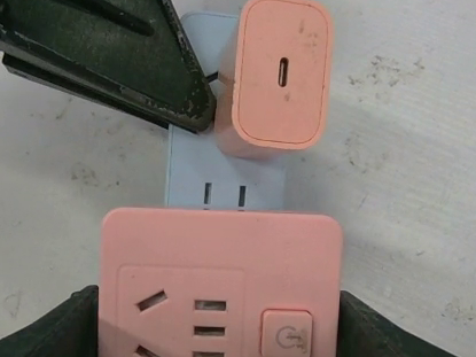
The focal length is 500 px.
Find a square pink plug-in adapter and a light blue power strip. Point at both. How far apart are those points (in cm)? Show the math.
Square pink plug-in adapter: pixel (220, 278), depth ≈ 11.8 cm
Light blue power strip: pixel (217, 180), depth ≈ 18.3 cm
Offset across the image ≈ 3.0 cm
Depth offset = 18.3 - 11.8 = 6.5 cm
Distance = sqrt(offset across the image^2 + depth offset^2) = sqrt(3.0^2 + 6.5^2) = 7.2 cm
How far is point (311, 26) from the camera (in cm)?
14.5
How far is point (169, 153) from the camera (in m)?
0.185
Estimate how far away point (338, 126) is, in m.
0.257
